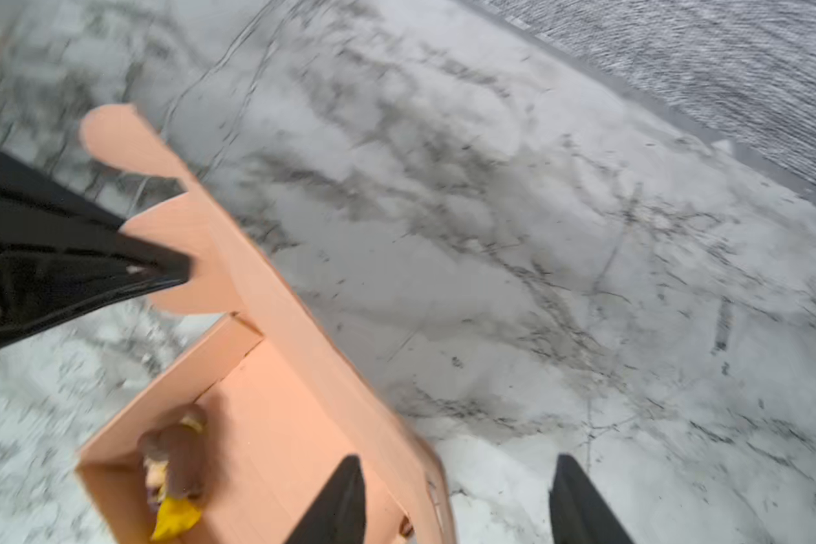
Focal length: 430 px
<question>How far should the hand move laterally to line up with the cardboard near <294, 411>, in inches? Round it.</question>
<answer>Left: 4 inches.</answer>
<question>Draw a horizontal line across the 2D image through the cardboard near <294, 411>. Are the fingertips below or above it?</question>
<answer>Below.</answer>
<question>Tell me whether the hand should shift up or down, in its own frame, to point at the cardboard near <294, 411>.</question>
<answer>Down.</answer>
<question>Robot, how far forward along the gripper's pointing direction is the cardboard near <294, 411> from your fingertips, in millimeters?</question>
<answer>141 millimeters.</answer>
